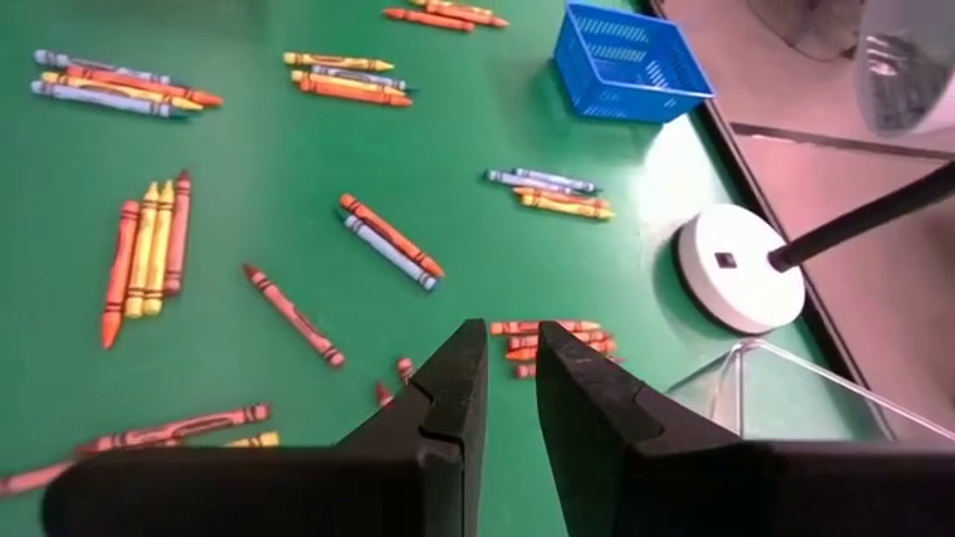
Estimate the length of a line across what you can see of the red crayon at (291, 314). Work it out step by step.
Actual size: about 8.9 cm
Endpoints: (243, 264), (340, 364)
Size in the image = sqrt((340 - 243)^2 + (364 - 264)^2) = 139 px
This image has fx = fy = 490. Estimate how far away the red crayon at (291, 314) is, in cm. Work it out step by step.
Depth = focal length * actual size / size in the image = 490 * 8.9 / 139 = 31.4 cm
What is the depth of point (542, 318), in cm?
37.1
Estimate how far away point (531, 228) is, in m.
0.41
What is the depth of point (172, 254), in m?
0.29
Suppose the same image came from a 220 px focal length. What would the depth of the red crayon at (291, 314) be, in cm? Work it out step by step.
Depth = focal length * actual size / size in the image = 220 * 8.9 / 139 = 14.1 cm
